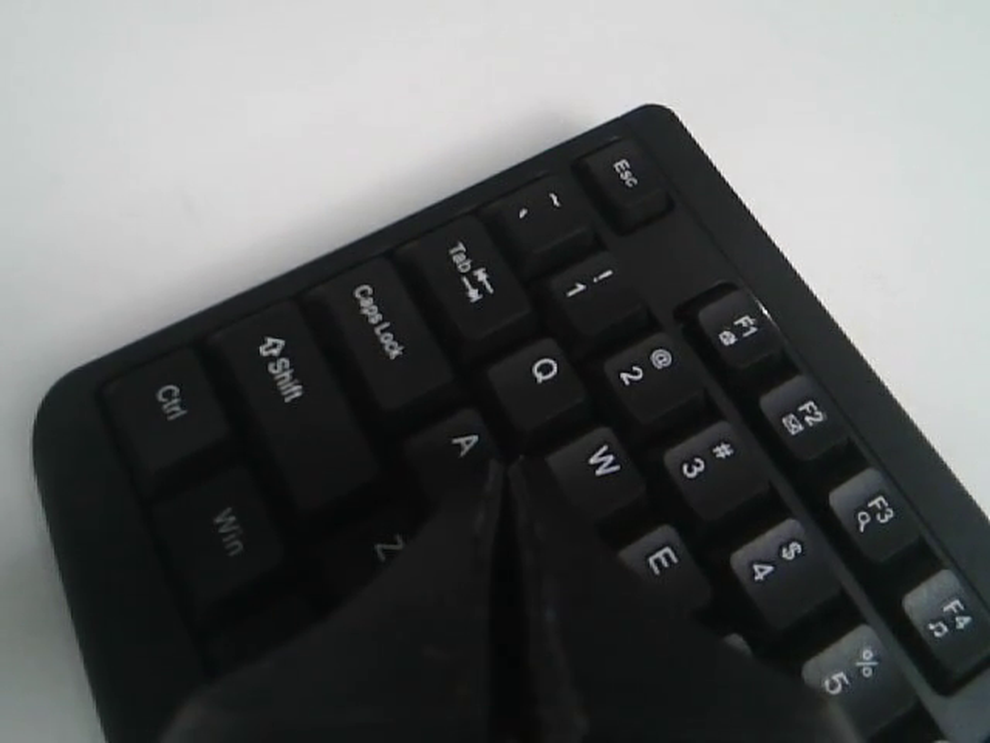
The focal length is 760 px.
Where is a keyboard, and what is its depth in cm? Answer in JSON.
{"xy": [590, 313], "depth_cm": 14.1}
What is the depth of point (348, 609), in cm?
7.2
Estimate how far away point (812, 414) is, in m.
0.136
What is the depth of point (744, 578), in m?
0.125
